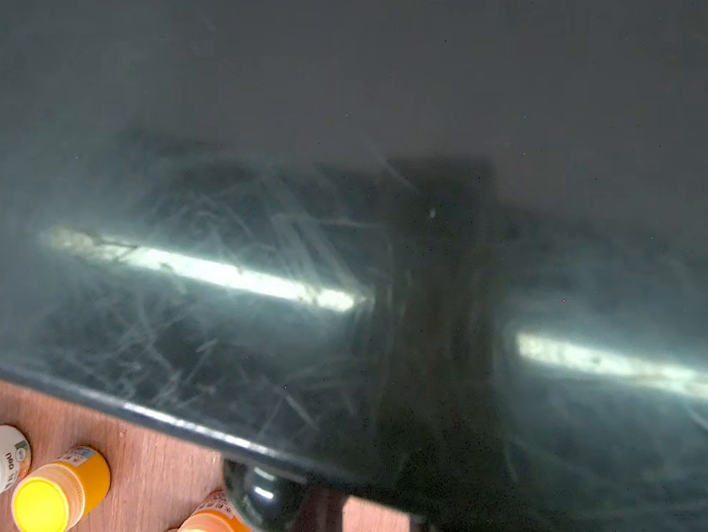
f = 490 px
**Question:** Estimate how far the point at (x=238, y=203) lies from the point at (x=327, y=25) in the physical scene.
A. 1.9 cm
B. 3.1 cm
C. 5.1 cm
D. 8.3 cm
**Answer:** B

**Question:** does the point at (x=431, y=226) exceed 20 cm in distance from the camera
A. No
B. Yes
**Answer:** A

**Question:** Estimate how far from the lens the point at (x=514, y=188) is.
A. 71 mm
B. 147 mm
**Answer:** A

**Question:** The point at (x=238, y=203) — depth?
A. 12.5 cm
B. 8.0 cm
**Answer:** B

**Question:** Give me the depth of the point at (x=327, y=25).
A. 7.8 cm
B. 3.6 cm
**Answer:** A

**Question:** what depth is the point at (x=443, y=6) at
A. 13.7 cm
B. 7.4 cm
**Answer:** B

